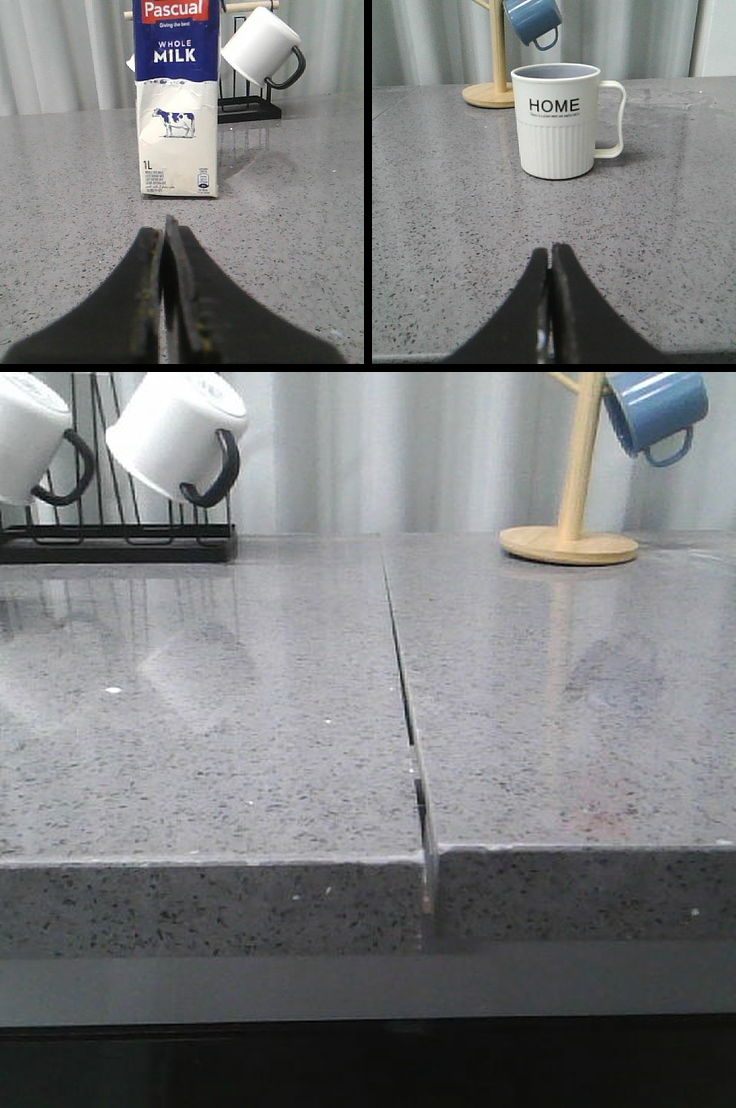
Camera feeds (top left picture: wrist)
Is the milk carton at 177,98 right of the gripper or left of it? right
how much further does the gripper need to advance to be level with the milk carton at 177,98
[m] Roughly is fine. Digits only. 0.23
